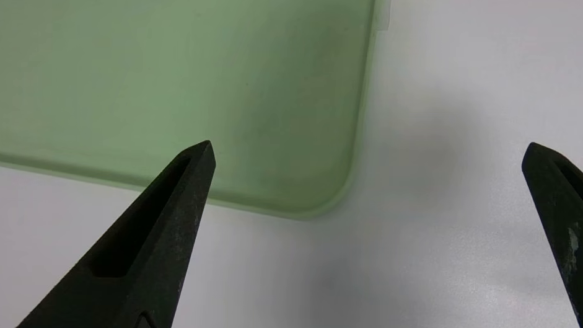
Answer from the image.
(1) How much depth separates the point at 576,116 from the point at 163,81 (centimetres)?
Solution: 7.5 cm
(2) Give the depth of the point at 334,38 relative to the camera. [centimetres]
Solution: 22.9 cm
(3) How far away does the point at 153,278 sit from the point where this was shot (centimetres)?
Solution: 8.1 cm
